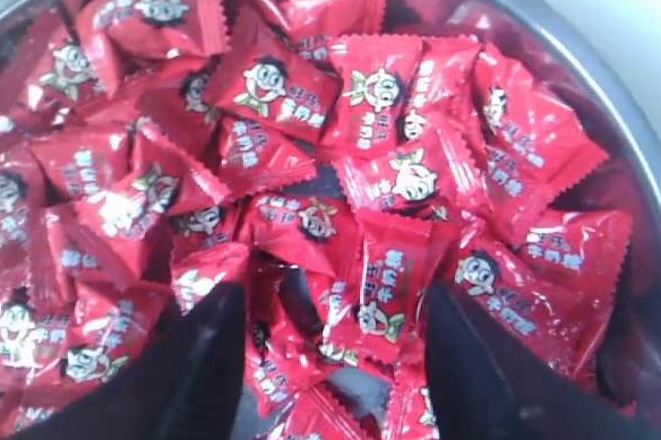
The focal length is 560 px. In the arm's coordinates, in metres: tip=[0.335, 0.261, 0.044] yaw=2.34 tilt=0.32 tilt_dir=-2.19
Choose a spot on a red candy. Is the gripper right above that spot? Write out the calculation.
Red candy: at (162, 15)
Spot straight below the gripper: (344, 273)
Error right in the picture ≈ -0.049 m
Error up in the picture ≈ 0.071 m
Picture right, in the arm's axes = (cos(yaw), sin(yaw)) = (cos(2.34), sin(2.34)) = (-0.696, 0.718)
Picture up, in the arm's axes = (-sin(yaw), cos(yaw)) = (-0.718, -0.696)
Move = error right × picture right + error up × picture up = -0.049 × (-0.696, 0.718) + 0.071 × (-0.718, -0.696) = (-0.017, -0.085) m
Target = tip + move = (0.335, 0.261) + (-0.017, -0.085) = (0.318, 0.176) m
Distance to move = √((-0.017)² + (-0.085)²) = 0.087 m
Lined up (within 0.02 m)? 0.087 ≥ 0.02, so no
